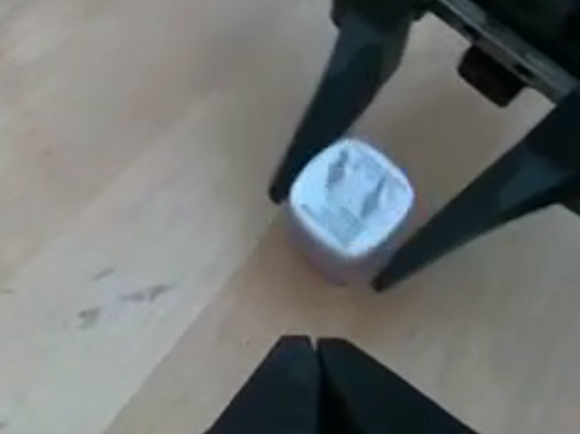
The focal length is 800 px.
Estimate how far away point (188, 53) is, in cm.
28.0
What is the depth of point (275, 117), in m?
0.276
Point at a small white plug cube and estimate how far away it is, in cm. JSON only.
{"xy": [351, 213], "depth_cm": 22.2}
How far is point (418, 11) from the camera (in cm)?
23.6
